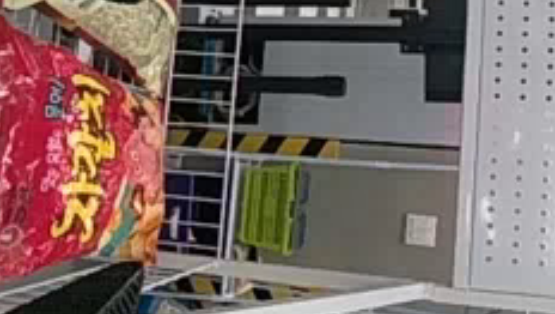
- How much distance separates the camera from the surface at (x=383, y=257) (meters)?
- Around 2.143 meters
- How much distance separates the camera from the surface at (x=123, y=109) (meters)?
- Around 0.469 meters
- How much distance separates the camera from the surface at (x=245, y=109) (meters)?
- Around 2.362 meters
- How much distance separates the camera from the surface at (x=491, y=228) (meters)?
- Around 0.482 meters
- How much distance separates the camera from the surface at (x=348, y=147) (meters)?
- Around 2.256 meters
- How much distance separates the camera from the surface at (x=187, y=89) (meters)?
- Around 2.292 meters
